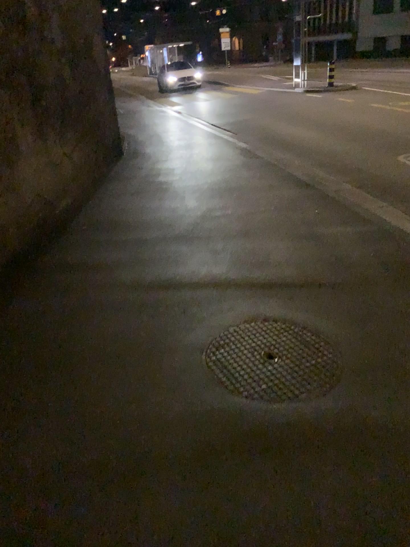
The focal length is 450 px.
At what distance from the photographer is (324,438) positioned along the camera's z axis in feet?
6.08

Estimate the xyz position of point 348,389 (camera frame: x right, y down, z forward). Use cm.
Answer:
(67, 57, 212)

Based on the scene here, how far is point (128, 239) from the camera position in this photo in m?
4.05

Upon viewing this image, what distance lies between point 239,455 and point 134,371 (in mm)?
761

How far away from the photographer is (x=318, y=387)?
2145mm

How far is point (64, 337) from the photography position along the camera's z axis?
2650 mm

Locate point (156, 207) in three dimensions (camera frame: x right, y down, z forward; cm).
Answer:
(-52, -65, 485)

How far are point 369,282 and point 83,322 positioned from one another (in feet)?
6.25

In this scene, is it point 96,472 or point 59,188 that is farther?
point 59,188

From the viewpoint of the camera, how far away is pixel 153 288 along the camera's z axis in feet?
10.3

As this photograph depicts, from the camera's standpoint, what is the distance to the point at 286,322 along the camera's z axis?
2.69 meters

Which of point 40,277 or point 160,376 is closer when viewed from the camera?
point 160,376

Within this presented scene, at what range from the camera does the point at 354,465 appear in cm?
172

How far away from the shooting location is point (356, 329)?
2.57m

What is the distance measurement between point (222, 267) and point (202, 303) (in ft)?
1.84

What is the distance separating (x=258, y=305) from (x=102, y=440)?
1334 millimetres

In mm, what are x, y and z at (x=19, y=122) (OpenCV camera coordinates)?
(-1686, -1328, 4129)

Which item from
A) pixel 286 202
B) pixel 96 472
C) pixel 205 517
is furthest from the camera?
pixel 286 202

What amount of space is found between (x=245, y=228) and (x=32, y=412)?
8.49ft

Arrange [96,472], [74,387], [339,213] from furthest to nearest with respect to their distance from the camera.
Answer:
1. [339,213]
2. [74,387]
3. [96,472]

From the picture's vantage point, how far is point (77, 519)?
1.57m

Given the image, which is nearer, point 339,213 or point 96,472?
point 96,472

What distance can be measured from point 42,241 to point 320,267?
8.15 feet
